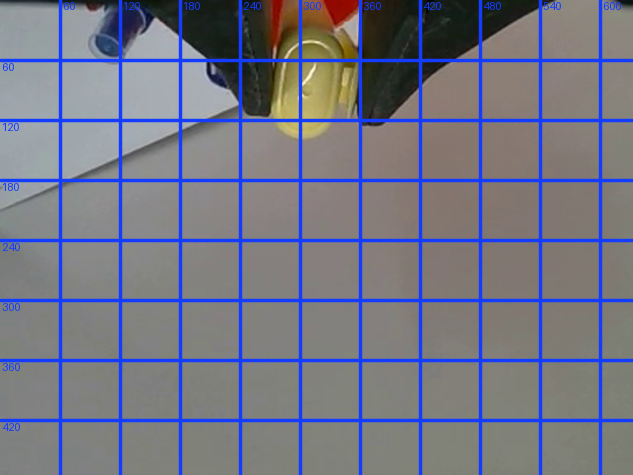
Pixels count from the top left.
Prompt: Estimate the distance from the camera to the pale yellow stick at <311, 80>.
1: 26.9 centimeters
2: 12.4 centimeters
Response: 2

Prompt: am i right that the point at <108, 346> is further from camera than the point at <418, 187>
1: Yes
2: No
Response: 1

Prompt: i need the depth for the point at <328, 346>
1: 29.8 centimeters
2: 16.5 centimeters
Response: 1

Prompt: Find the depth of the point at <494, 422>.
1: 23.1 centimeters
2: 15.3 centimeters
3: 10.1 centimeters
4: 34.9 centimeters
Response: 1

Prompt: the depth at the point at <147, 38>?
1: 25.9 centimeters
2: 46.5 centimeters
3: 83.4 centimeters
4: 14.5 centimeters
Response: 2

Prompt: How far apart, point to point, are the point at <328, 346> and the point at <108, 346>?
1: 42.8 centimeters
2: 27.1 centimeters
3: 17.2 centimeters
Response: 3

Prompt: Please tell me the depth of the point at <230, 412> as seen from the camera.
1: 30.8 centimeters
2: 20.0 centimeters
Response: 1

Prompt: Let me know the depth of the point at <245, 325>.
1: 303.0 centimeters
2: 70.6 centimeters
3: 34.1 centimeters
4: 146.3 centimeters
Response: 3

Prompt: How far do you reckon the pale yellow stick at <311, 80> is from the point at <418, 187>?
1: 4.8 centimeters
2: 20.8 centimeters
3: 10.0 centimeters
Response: 2

